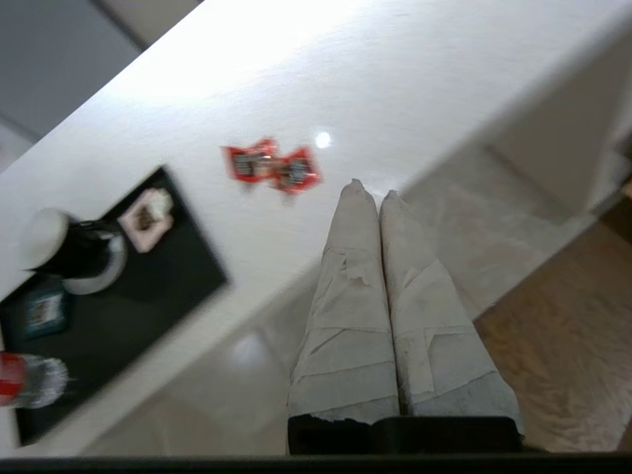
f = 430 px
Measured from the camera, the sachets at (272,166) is five hundred eighty-one millimetres away.
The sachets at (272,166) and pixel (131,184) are two hundred forty-four millimetres apart.
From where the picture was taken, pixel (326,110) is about five hundred eighty-four millimetres away.
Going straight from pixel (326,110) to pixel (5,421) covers five hundred eighty-five millimetres.
